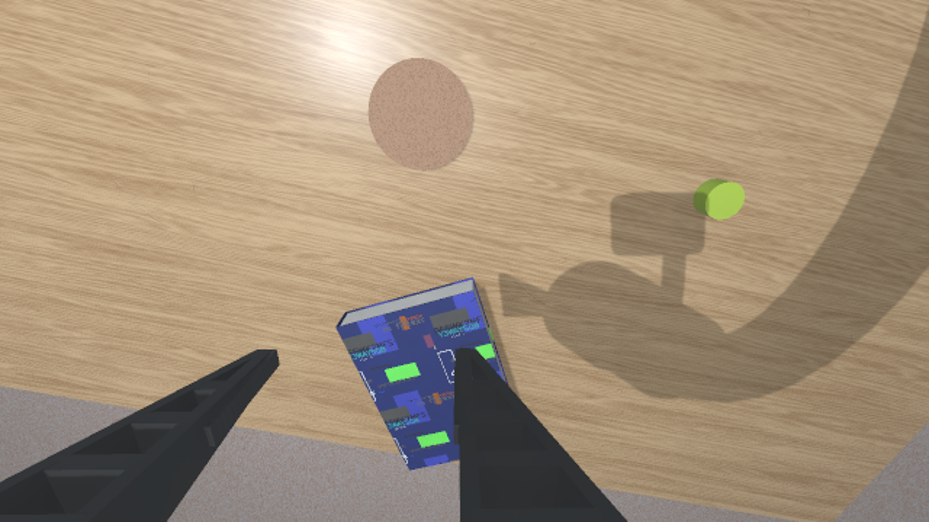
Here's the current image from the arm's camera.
The remaining forward travel before the fingers are even with the book is 22 centimeters.
The coaster at x=420, y=113 lies ahead of the gripper tips, along the gripper axis, by 23 centimeters.
Projected onto the approach axis, the distance from the fingertips to pixel x=394, y=137 comes to 23 centimeters.
The end effector points straight at the cap at x=719, y=199 after shifting 26 centimeters to the right and 1 centimeter up.
The distance from the fingertips to pixel x=534, y=280 is 27 centimeters.
Pixel x=420, y=208 sits 24 centimeters from the gripper's fingertips.
Moving straight along its axis, the tool tip reaches the level of the cap at x=719, y=199 after 21 centimeters.
To bring the jaws onto the book vertically in the wrist view, the gripper should travel 15 centimeters down.
